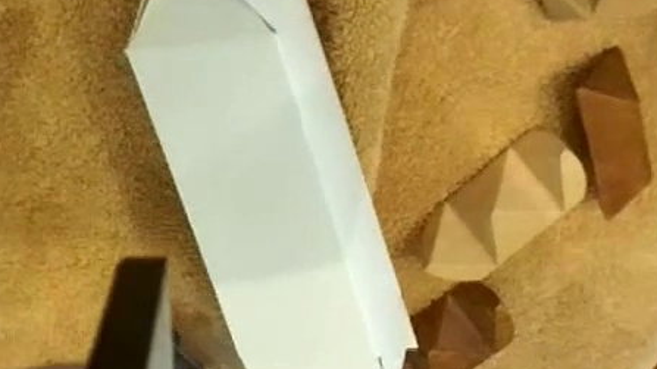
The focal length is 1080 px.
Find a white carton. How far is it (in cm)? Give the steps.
Location: (277, 202)
Edges: (188, 220), (359, 161)
Span in pixels = √((359 - 188)² + (220 - 161)²) = 181 px
True span ≈ 6.0 cm
Depth = focal length × true span / span in pixels = 1080 × 6.0 / 181 = 35.8 cm
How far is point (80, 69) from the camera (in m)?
0.377
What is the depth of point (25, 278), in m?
0.438
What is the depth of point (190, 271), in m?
0.428
